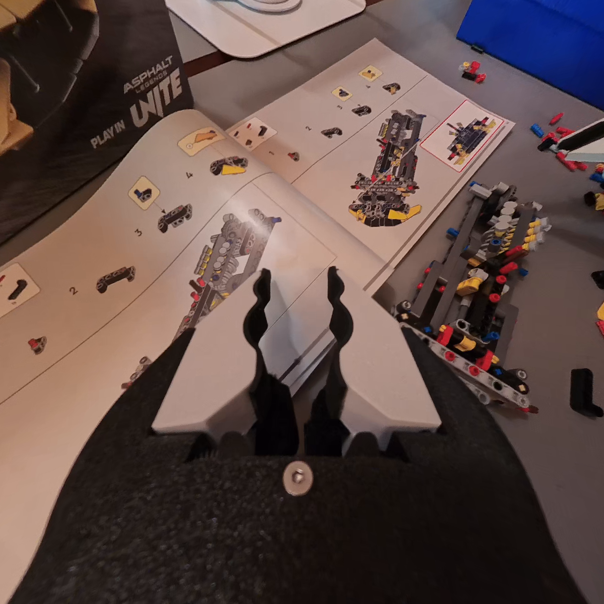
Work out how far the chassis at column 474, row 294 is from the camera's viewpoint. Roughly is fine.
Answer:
0.19 meters
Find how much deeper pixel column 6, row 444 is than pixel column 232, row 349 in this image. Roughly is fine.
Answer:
0.05 meters
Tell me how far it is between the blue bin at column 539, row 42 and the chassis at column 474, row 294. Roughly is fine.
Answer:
0.35 meters
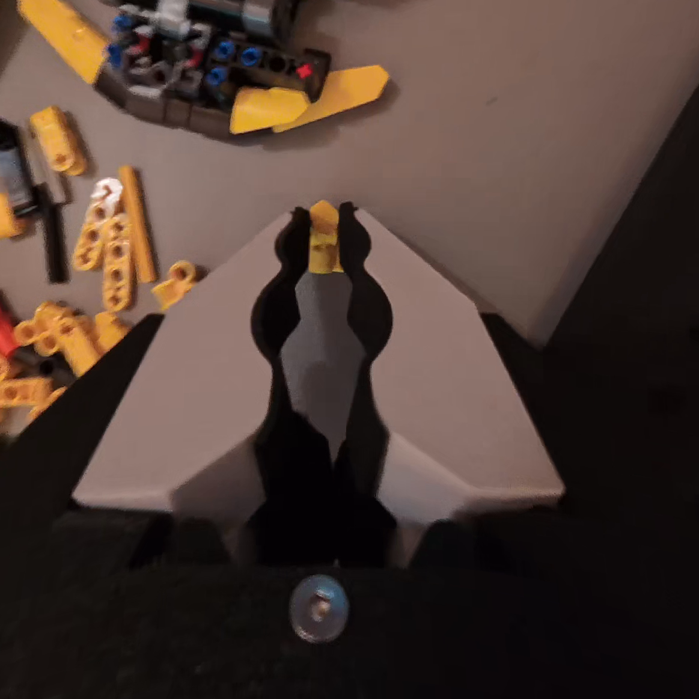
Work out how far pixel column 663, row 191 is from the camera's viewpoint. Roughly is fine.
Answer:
0.14 meters
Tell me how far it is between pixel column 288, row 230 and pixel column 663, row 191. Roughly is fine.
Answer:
0.11 meters
